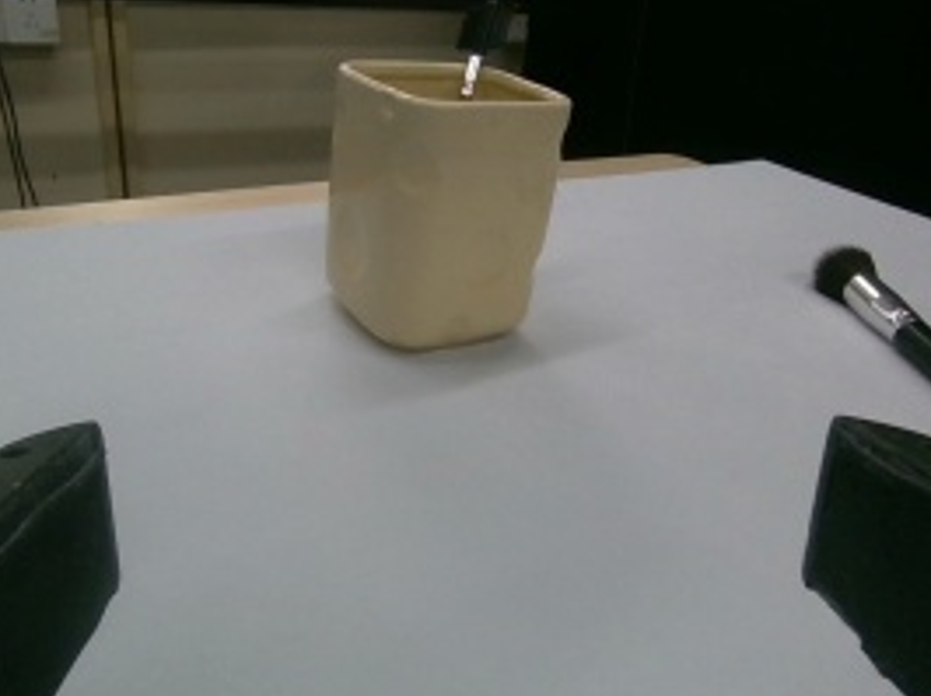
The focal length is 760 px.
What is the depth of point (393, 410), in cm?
30.4
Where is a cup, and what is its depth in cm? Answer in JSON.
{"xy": [442, 166], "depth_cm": 28.9}
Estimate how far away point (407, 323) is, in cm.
32.8
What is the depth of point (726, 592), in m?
0.236
